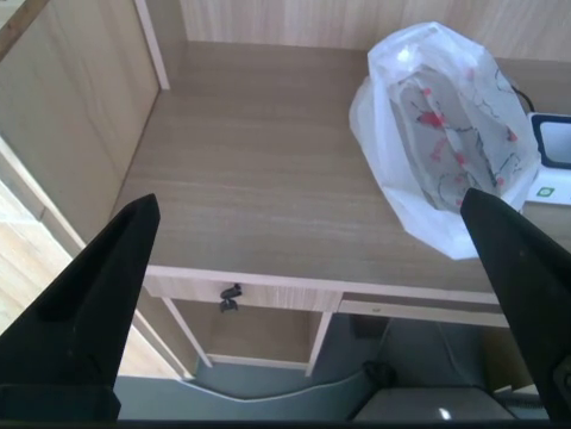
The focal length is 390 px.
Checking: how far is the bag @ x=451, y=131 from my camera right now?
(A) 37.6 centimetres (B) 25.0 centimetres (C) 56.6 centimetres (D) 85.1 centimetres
C
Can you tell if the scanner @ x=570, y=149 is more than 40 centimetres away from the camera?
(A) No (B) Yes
B
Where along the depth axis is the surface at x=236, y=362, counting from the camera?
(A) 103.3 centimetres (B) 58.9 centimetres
A
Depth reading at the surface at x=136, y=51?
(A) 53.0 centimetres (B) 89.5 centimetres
A
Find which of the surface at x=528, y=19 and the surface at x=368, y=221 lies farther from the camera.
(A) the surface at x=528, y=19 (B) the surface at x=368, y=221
A
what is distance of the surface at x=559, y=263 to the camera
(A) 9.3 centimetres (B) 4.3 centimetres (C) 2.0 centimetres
A
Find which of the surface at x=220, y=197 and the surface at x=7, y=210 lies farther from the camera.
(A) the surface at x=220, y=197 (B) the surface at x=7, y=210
A
